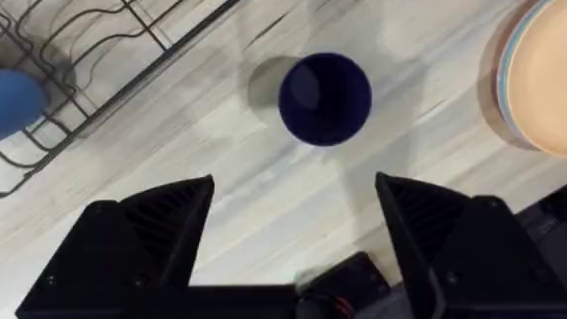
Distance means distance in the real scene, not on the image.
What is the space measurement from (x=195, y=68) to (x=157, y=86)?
46mm

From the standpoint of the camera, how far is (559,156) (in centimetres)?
37.4

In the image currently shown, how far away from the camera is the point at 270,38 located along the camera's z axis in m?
0.371

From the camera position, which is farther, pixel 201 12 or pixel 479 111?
pixel 479 111

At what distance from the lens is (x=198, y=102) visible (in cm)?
39.2

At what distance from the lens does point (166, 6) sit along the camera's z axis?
36.0cm

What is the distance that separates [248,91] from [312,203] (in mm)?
152

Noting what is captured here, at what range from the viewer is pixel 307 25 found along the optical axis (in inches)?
14.46

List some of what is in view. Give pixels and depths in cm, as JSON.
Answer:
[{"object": "dark-blue cup", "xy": [325, 98], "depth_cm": 38.8}]

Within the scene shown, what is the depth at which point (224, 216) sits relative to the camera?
435mm

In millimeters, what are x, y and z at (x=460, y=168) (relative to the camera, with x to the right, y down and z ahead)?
(207, 11, 418)

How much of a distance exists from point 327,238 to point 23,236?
369 mm

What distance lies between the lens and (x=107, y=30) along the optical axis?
367 millimetres

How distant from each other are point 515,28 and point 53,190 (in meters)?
0.528

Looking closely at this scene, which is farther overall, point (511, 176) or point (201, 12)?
point (511, 176)

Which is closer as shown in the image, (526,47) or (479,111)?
(526,47)

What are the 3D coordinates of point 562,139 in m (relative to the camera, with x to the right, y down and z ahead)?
(0.305, -0.022, 0.387)

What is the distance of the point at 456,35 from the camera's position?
37.1cm
